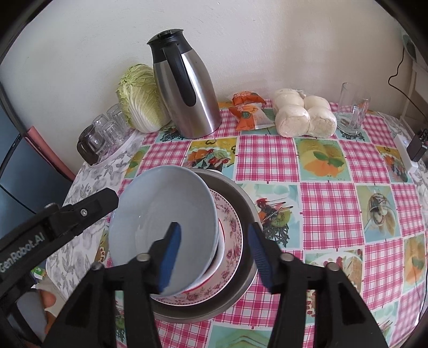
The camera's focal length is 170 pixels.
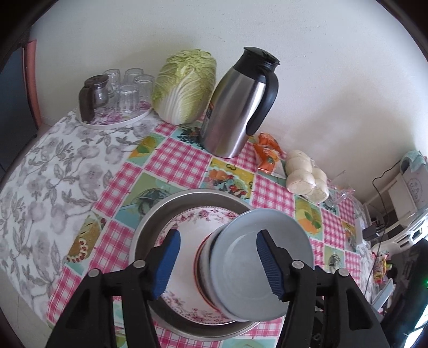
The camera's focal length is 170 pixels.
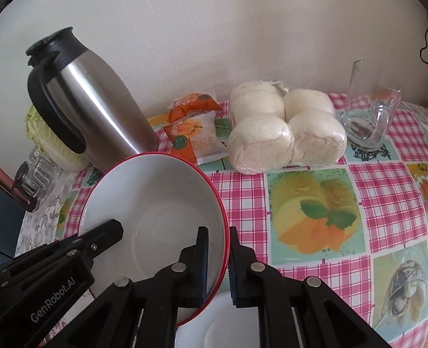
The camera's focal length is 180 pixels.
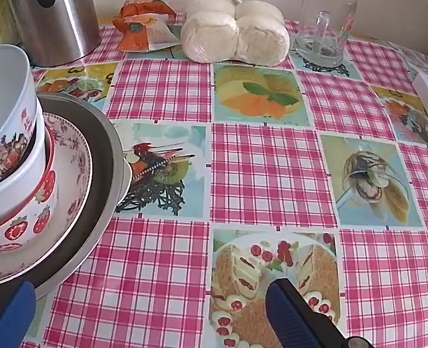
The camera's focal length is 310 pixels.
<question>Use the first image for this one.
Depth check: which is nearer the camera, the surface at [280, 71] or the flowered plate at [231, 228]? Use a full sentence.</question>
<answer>Between the surface at [280, 71] and the flowered plate at [231, 228], the one closer to the camera is the flowered plate at [231, 228].</answer>
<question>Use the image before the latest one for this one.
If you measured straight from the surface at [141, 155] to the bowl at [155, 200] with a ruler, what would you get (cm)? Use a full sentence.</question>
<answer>distance from the surface at [141, 155] to the bowl at [155, 200] is roughly 4.7 cm</answer>
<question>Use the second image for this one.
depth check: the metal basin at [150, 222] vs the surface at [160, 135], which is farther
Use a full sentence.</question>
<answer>In terms of distance to the camera, between the metal basin at [150, 222] and the surface at [160, 135] the larger belongs to the surface at [160, 135].</answer>
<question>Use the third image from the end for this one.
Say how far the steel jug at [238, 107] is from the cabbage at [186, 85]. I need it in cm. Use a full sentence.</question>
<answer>The cabbage at [186, 85] lies at a distance from the steel jug at [238, 107] of about 12.5 cm.</answer>
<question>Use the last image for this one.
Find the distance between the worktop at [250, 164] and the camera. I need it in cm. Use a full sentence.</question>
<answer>The estimated depth of the worktop at [250, 164] from the camera is 30.9 cm.</answer>
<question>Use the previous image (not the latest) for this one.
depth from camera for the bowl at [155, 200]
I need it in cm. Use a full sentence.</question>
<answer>The camera sees the bowl at [155, 200] at a depth of 15.4 cm.</answer>
